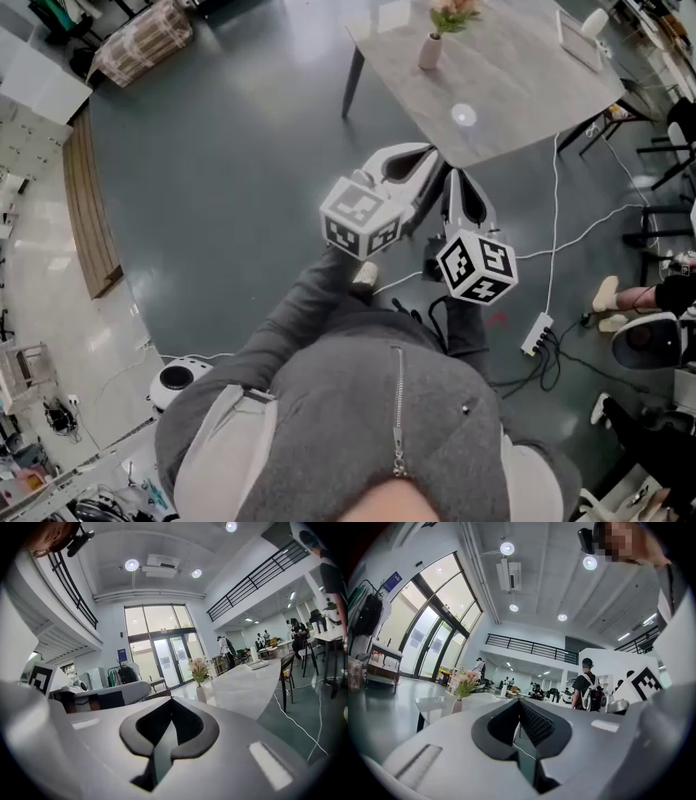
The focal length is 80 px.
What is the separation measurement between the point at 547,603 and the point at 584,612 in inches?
107.82

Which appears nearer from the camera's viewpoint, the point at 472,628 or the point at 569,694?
the point at 569,694

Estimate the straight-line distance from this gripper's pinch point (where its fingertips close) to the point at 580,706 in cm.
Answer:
139.6

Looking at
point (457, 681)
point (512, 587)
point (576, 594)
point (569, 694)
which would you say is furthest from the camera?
point (576, 594)

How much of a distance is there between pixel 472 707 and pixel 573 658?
586.6 centimetres

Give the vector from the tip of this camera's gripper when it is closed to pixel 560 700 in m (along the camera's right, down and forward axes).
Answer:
(0.992, 0.954, 1.711)

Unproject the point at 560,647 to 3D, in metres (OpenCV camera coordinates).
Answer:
(2.710, -0.845, 5.140)

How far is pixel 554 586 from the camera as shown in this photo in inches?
140.06

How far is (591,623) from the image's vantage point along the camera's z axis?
4.755 meters

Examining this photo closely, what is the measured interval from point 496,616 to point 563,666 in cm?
542.1

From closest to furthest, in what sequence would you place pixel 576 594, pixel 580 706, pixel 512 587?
pixel 580 706 < pixel 512 587 < pixel 576 594

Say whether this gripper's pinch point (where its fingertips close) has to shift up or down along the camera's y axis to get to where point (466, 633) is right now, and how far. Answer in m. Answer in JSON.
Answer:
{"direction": "up", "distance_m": 1.437}

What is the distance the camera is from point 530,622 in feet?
18.588

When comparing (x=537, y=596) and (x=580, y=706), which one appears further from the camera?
(x=537, y=596)

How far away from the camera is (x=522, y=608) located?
543.2 centimetres

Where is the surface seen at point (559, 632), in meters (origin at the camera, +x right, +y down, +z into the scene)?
(2.802, -2.010, 5.437)

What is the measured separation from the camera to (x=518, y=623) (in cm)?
573.6

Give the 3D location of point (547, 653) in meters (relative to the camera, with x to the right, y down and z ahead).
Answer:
(1.747, -0.422, 5.065)

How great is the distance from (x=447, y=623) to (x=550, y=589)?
18.056 ft

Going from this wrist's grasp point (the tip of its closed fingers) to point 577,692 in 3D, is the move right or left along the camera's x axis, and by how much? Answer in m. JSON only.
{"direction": "right", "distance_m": 0.878}

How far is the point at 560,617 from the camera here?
4.297 metres

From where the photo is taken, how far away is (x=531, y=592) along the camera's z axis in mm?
4115

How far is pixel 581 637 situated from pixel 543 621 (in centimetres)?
313.2

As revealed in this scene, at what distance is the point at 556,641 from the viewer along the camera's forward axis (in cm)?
526.3

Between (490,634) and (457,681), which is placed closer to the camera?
(457,681)

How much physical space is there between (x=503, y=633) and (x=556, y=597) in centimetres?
419.9

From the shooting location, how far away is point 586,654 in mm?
3992
